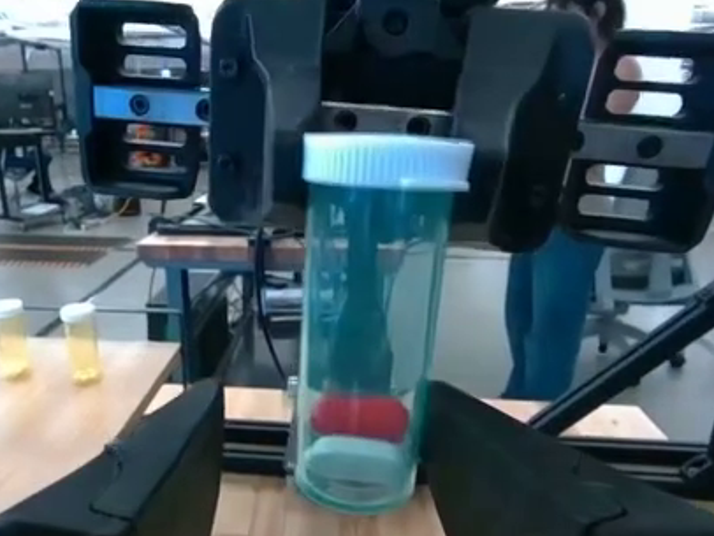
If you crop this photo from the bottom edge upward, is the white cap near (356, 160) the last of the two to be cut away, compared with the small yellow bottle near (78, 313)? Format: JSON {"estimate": "yes"}
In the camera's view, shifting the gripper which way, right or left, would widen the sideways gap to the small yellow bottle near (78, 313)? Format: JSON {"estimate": "right"}
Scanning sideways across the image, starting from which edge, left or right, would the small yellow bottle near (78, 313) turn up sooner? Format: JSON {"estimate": "left"}
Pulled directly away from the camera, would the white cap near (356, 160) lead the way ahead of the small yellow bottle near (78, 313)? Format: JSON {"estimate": "no"}
